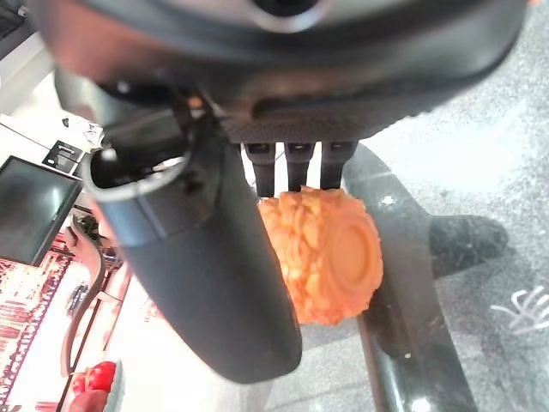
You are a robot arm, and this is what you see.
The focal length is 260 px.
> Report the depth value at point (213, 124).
5.5 cm
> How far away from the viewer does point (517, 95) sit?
13.7 cm
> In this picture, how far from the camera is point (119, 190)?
4.6 cm
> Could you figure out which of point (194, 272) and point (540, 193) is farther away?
point (540, 193)
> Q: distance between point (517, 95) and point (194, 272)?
18.5 cm
